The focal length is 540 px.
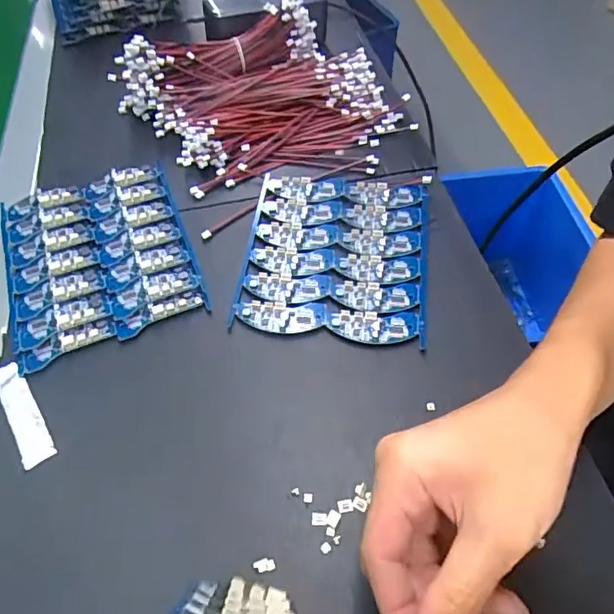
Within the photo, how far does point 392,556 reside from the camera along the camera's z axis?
0.231m

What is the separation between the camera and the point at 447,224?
44.5cm

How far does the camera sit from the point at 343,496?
320mm

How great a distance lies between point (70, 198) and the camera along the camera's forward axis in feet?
1.457

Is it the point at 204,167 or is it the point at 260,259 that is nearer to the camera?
the point at 260,259

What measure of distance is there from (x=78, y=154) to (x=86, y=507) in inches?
13.51

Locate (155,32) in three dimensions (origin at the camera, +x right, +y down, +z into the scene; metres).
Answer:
(-0.180, -0.327, 0.617)

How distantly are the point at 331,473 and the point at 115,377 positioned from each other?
16.0 centimetres

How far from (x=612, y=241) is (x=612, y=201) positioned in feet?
0.084

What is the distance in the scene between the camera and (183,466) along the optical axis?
333mm

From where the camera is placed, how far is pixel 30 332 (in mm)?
371

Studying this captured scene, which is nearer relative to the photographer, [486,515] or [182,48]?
[486,515]

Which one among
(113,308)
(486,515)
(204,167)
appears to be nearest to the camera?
(486,515)

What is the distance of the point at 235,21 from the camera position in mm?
531

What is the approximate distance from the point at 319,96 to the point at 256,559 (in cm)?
39.3

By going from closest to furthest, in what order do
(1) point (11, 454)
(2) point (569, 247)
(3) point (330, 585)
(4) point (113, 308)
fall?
(3) point (330, 585) < (1) point (11, 454) < (4) point (113, 308) < (2) point (569, 247)

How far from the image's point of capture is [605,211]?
14.00 inches

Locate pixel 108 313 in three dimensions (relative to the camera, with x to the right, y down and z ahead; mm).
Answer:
(-143, 5, 380)

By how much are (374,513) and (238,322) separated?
0.614ft

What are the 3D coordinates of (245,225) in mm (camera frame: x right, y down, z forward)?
(-51, -69, 444)

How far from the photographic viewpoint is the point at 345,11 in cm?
62.7

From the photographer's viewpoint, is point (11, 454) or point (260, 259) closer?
point (11, 454)

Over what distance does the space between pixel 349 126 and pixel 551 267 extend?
2.742 ft
